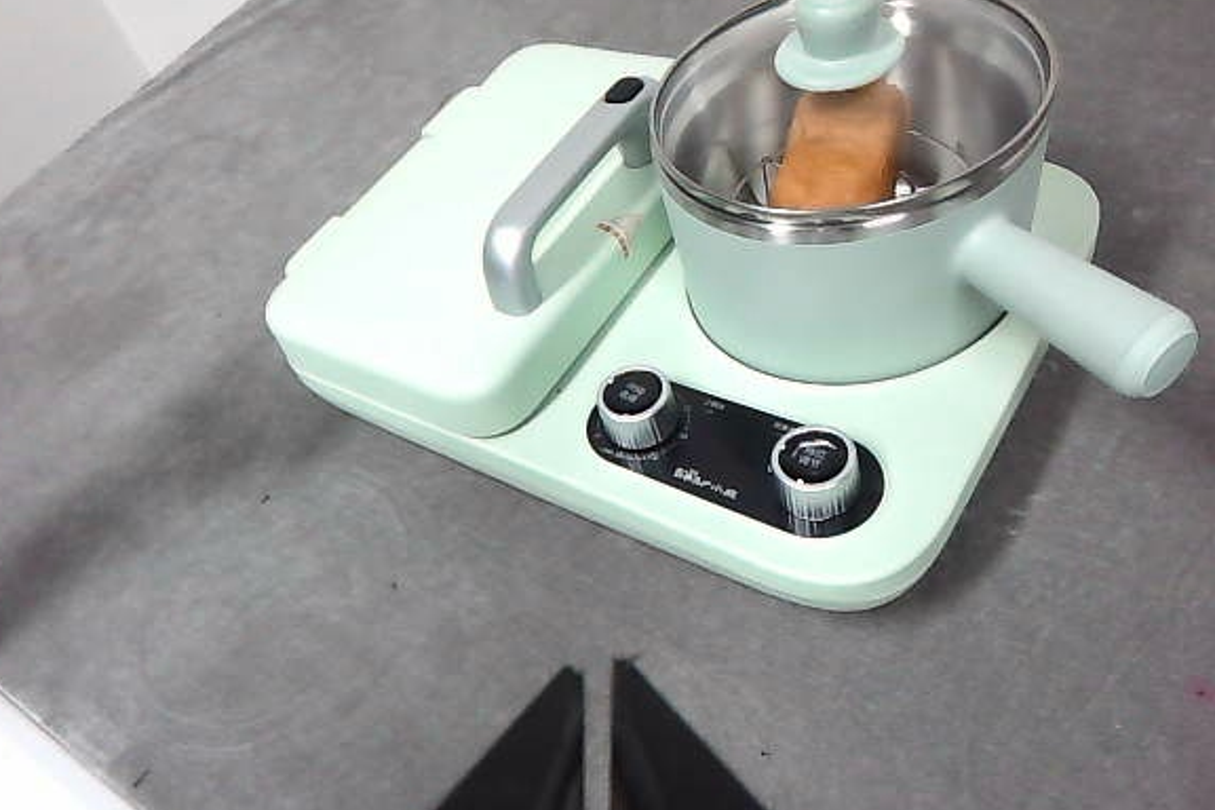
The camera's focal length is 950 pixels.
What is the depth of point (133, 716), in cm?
46.9
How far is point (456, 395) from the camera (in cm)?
43.0
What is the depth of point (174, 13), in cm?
136.0
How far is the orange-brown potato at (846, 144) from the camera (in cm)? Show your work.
Real size ≈ 4.4 cm
Endpoints: (787, 144), (899, 144)
Apparent size = 899 − 787 = 112 px
Distance from the camera = focal length × real size / apparent size = 950 × 4.4 / 112 = 37.3 cm
